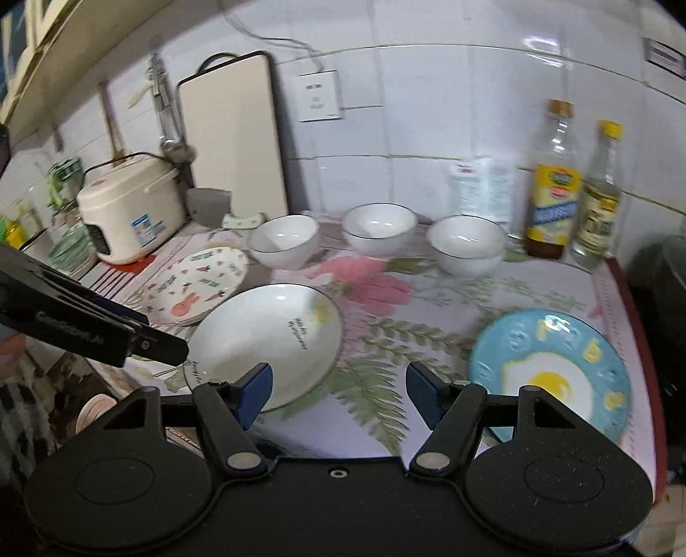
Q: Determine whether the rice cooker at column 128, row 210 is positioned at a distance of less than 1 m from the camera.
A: yes
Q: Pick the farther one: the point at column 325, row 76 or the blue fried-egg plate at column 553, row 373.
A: the point at column 325, row 76
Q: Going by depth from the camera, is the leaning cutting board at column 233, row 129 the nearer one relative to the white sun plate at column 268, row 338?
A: no
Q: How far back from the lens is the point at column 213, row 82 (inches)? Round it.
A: 21 in
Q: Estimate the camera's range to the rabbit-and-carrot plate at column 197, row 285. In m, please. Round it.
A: 0.53 m
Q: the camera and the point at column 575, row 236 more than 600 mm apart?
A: no
